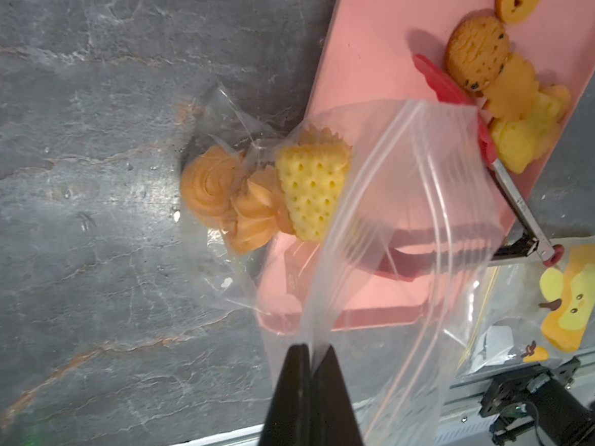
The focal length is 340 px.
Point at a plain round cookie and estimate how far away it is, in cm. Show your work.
Location: (478, 47)
Edges: (449, 39), (503, 64)
Apparent span = sqrt((503 - 449)^2 + (64 - 39)^2) = 60 px
Real span ≈ 3.9 cm
Depth = focal length * real span / apparent span = 340 * 3.9 / 60 = 22.1 cm
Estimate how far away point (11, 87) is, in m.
0.145
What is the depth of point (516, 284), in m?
0.349
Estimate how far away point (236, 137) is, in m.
0.190
